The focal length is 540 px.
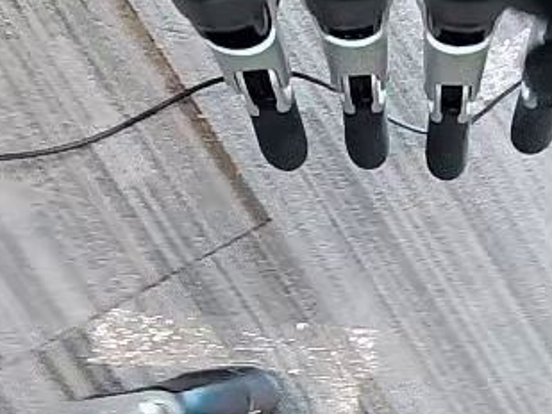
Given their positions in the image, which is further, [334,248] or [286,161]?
[334,248]

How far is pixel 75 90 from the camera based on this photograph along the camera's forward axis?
1.962 ft

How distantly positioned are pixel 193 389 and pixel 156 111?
0.921 feet

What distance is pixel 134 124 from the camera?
592 mm

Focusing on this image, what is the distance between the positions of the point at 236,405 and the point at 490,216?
333mm

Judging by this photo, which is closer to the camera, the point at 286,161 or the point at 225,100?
the point at 286,161

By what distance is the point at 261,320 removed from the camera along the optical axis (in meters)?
0.566

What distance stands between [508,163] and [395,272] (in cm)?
17.9

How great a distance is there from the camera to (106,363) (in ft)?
1.857

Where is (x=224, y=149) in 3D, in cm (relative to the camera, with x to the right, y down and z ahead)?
(-5.0, -5.8, 58.7)

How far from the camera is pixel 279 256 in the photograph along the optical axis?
57.4 centimetres

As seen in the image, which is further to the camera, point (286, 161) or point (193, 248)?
point (193, 248)

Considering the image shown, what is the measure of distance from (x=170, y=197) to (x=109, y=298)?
0.117 metres

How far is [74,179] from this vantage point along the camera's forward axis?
589 millimetres

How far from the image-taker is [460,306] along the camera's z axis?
1.840 feet

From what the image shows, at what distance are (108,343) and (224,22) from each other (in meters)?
0.504

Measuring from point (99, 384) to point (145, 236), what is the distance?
0.497 feet

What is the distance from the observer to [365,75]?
16.2 centimetres

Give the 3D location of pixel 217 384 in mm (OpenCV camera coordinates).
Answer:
(-55, 169, 522)

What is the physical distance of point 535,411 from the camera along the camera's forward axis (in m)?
0.542

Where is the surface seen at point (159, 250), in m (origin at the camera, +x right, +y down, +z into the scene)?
(-0.113, 0.046, 0.579)
